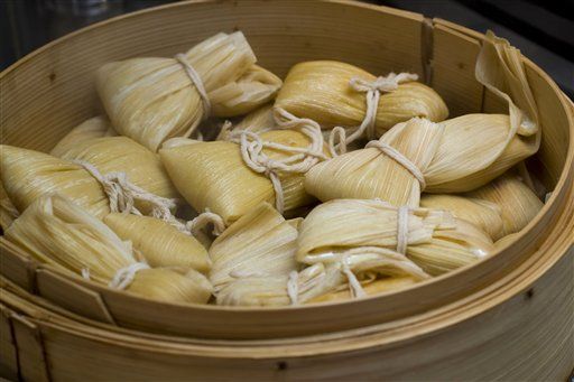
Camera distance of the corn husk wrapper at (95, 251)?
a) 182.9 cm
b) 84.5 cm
b
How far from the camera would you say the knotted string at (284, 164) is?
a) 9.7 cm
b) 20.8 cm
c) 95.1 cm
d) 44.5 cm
c
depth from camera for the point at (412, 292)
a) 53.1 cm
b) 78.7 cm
b
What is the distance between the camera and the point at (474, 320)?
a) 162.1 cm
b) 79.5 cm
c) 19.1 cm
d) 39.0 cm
b
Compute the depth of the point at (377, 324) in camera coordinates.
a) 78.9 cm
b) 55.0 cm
a
